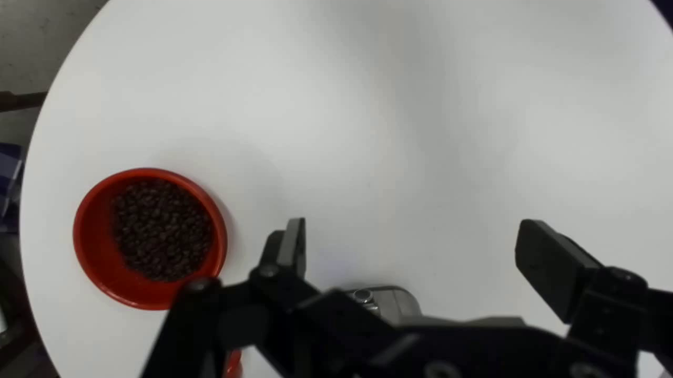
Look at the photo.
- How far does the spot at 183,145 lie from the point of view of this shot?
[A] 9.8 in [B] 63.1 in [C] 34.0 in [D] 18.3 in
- D
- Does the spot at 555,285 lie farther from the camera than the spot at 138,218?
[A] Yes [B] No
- B
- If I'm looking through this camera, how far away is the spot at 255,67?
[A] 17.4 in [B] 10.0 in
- A
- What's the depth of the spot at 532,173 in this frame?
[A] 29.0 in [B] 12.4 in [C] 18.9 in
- C
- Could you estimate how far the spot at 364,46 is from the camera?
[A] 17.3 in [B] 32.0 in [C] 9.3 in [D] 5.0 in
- A
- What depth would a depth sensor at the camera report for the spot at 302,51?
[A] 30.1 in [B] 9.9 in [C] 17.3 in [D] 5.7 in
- C
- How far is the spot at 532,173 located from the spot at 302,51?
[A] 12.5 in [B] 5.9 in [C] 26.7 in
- A
